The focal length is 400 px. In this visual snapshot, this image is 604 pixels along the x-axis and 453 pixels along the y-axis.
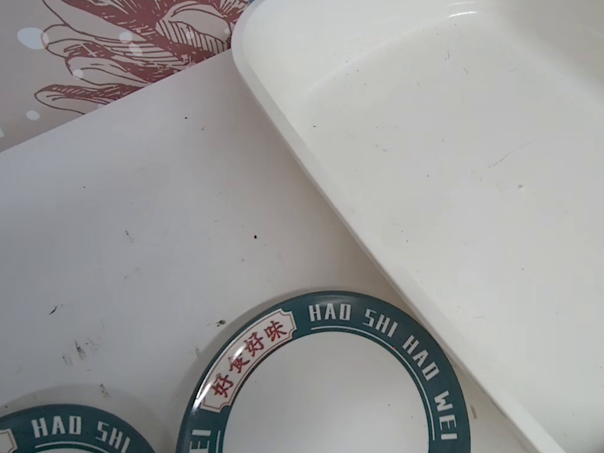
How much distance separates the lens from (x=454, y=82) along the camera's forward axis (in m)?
0.39

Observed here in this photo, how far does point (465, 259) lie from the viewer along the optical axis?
0.992 ft

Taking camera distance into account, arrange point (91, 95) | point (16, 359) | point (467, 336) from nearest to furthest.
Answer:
1. point (467, 336)
2. point (16, 359)
3. point (91, 95)

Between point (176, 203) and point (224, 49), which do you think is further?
point (224, 49)

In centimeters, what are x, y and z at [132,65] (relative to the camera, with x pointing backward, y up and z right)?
(-46.8, 14.9, -16.0)

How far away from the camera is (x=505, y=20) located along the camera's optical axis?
41.5 cm

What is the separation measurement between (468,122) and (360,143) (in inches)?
4.11

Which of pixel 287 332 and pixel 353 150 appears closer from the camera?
pixel 287 332

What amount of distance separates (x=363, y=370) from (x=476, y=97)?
26.9 cm

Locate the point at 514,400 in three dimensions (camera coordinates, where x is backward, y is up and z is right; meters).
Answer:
(-0.172, -0.077, 0.100)

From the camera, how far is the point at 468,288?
291mm

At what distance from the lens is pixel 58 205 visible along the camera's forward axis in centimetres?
40.4

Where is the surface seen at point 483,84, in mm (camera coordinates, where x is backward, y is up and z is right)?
(-387, 135, 183)

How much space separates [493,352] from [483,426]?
4.8cm

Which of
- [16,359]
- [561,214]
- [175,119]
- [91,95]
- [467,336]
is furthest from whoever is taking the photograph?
[91,95]

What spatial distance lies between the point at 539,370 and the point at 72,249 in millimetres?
373

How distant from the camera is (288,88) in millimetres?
391

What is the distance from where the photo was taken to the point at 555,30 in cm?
37.6

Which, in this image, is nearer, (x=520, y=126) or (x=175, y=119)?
(x=520, y=126)

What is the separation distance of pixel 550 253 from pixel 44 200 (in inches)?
16.82

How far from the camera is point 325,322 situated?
295mm

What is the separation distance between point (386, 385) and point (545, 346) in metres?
0.12

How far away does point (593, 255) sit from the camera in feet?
0.93
